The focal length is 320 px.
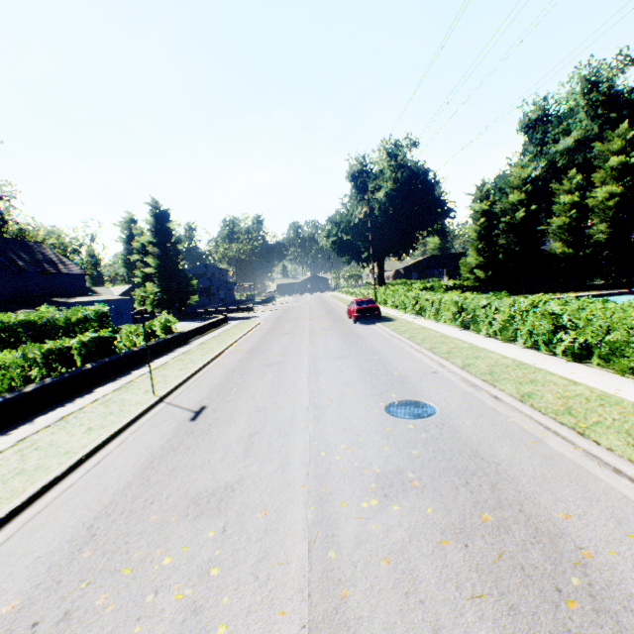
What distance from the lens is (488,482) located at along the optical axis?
175 inches

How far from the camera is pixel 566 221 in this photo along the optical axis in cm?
3400

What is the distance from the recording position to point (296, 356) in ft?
44.6

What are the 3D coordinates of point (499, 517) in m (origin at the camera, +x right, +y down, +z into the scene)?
(2.20, 2.41, 3.81)

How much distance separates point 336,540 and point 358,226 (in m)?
44.7

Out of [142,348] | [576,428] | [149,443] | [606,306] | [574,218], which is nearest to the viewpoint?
[576,428]

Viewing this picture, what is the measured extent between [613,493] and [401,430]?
3.03 metres

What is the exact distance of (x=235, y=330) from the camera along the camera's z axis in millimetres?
23875

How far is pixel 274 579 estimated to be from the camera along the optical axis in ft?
10.8

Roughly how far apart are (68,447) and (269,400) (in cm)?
436

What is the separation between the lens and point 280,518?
4.12 m

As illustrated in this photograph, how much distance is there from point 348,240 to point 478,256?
970 inches

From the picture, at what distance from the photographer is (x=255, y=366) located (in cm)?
1256

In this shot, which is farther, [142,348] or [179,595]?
[142,348]

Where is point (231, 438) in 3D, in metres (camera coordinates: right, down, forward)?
(-1.76, 2.50, 6.52)

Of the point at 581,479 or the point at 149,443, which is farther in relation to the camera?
the point at 149,443

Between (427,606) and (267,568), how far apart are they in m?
1.62

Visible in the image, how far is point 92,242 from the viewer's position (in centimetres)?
4869

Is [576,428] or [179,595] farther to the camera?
[576,428]

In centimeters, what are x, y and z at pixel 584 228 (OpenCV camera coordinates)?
(2805, -928, 3319)

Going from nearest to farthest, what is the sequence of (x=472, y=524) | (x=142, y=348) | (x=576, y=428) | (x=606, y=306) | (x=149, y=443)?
(x=472, y=524), (x=576, y=428), (x=149, y=443), (x=606, y=306), (x=142, y=348)

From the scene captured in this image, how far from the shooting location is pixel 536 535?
11.5 ft

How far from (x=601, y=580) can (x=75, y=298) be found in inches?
1647
